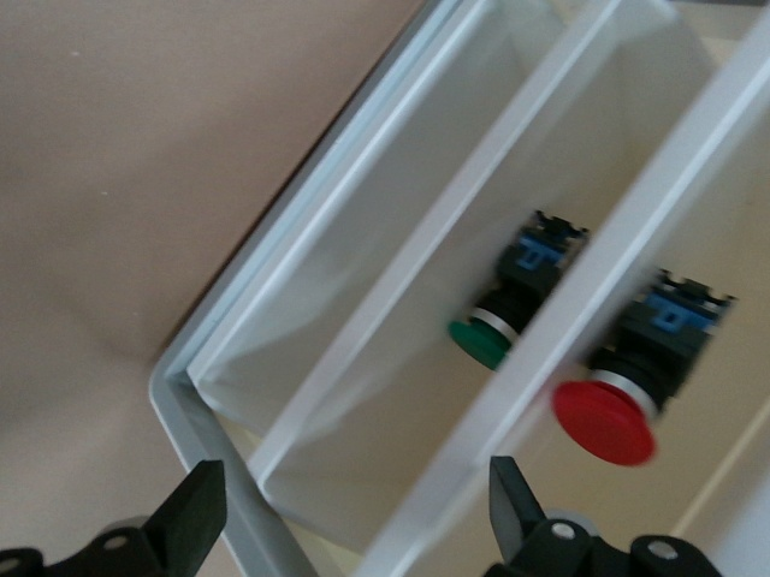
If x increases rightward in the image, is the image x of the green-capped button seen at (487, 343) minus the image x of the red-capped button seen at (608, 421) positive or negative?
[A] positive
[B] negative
[B]
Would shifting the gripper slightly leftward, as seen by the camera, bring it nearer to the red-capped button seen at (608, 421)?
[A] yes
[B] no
[B]
